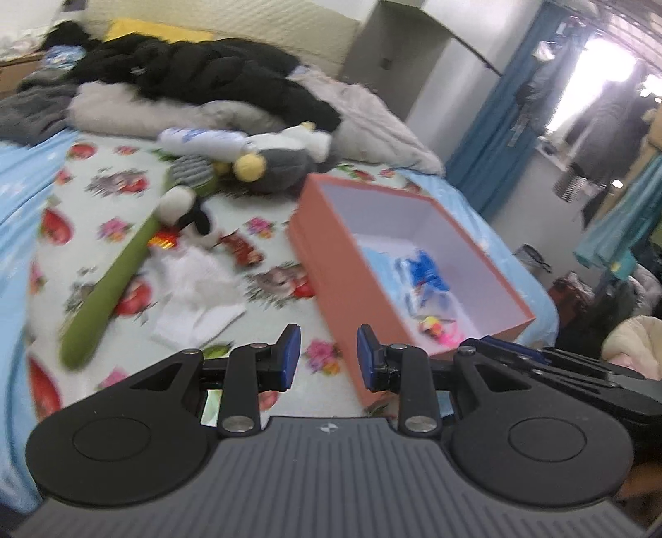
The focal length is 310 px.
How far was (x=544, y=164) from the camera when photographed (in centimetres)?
197.3

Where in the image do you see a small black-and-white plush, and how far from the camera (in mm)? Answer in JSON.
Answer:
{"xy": [182, 207], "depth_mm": 396}

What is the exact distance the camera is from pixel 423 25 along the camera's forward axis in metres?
1.682

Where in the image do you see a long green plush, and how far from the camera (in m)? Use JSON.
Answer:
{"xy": [112, 290], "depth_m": 0.300}

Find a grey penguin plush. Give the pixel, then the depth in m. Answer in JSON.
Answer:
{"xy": [281, 166], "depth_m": 0.537}

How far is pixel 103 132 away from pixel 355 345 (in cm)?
70.3

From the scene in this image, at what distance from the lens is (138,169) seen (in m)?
0.506

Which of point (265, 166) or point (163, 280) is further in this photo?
point (265, 166)

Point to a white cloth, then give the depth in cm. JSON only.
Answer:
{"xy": [195, 290], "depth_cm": 35.2}

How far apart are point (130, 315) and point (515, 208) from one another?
271.3 centimetres

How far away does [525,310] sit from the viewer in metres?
0.453

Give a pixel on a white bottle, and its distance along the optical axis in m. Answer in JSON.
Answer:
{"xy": [199, 139], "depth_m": 0.519}

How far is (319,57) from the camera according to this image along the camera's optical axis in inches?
71.31

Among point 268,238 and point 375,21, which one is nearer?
point 268,238

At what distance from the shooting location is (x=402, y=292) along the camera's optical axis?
536mm

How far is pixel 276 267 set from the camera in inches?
18.78

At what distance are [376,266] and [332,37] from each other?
1930 mm

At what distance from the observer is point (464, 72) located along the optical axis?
1.849 metres

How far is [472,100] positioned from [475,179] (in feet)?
2.239

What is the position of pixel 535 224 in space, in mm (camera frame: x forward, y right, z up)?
(2131, 1677, 290)

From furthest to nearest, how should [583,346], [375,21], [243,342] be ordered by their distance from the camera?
[375,21]
[583,346]
[243,342]

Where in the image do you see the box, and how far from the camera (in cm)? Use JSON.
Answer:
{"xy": [327, 265], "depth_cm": 43.3}

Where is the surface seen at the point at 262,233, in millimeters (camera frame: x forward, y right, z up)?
(524, -115, 47)
